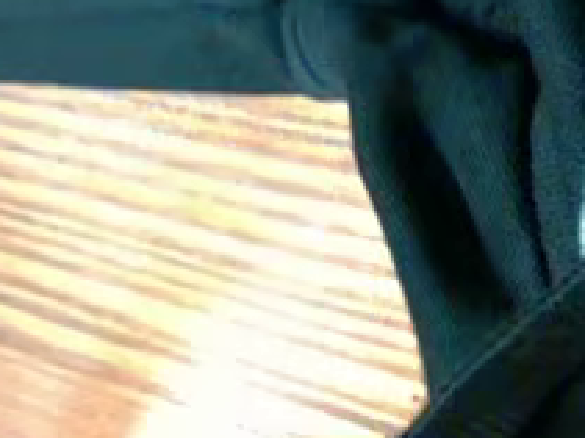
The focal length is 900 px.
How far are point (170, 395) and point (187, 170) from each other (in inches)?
3.38

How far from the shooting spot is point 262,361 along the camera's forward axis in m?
0.242

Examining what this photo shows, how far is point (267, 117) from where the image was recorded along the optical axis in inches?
7.76

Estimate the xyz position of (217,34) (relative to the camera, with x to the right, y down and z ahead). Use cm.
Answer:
(-1.5, -3.7, 18.8)

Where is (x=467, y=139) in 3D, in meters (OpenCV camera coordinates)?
(0.029, -0.013, 0.150)

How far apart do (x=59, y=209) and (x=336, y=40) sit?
114mm

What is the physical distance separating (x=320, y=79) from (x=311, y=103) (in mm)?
13

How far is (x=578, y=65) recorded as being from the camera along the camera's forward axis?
13.0 cm

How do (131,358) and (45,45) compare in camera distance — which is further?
(131,358)

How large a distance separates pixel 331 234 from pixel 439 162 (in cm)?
5.5

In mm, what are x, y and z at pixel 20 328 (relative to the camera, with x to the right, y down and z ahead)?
(-87, 36, 290)

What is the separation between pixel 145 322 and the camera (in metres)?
0.257

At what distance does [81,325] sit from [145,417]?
37 millimetres

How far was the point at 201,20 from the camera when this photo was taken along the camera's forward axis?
18.7cm

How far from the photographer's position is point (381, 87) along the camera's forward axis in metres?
0.157

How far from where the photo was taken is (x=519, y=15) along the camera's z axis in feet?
0.459

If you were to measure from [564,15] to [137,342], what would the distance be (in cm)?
17.1

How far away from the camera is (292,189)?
0.205 metres

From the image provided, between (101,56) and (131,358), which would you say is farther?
(131,358)

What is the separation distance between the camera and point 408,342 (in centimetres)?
21.2
